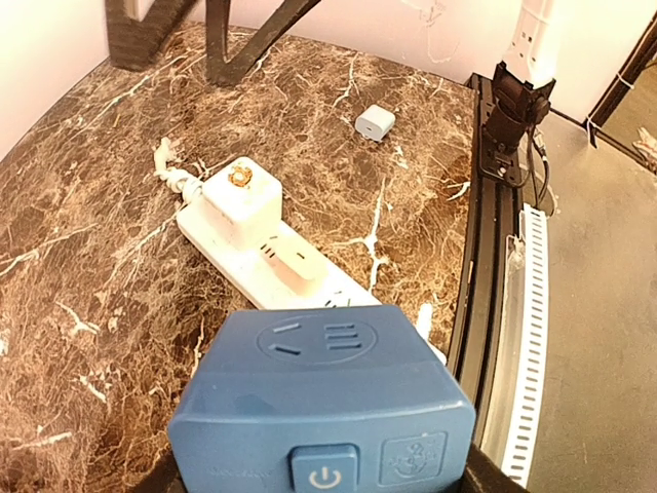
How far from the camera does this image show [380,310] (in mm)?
103

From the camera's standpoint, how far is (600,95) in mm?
533

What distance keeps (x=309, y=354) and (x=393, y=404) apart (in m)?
0.026

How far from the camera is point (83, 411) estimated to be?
0.864 ft

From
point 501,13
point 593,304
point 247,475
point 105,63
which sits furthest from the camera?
point 105,63

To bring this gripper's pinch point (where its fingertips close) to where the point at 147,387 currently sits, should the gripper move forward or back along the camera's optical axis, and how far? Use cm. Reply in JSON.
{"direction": "forward", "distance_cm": 19.5}

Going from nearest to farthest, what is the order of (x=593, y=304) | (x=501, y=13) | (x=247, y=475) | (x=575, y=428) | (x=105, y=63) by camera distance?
1. (x=247, y=475)
2. (x=575, y=428)
3. (x=593, y=304)
4. (x=501, y=13)
5. (x=105, y=63)

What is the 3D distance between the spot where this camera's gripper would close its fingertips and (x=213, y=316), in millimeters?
261

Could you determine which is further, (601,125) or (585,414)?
(601,125)

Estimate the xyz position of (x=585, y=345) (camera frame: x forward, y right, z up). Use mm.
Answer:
(344, 335, -123)

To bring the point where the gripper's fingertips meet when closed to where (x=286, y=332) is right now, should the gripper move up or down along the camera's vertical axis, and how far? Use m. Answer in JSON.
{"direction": "up", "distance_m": 0.032}

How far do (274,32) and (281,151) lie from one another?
11.50 inches

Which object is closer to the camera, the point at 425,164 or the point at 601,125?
the point at 425,164

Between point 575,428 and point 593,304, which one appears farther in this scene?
point 593,304

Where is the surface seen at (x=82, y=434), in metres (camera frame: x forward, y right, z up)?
(0.252, -0.228, -0.180)

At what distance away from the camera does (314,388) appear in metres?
0.065

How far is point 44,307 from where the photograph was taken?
30.7 centimetres

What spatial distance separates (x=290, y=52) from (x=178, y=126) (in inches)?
10.52

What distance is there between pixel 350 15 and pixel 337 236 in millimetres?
503

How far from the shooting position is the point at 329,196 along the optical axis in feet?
1.371

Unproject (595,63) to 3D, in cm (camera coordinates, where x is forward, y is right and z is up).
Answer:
(48.6, 55.3, 36.9)

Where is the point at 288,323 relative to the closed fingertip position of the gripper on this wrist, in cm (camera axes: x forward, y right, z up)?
(0.6, -1.1, 3.3)

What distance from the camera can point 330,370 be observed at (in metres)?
0.072

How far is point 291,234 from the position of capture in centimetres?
34.7

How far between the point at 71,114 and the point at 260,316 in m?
0.589

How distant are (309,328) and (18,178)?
55.3 cm

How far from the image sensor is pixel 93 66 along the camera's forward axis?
563 millimetres
